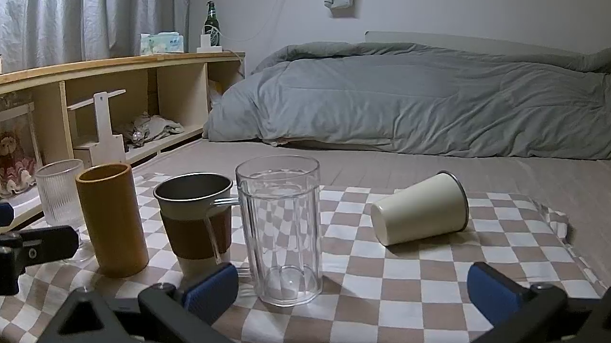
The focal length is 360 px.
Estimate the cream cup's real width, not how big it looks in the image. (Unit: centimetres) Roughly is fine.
About 7cm.
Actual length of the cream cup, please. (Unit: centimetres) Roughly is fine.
Around 12cm, longest side.
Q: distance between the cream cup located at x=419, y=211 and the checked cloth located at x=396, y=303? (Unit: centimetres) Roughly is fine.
Just about 13cm.
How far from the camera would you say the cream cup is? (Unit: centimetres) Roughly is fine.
It's roughly 42cm from the lens.
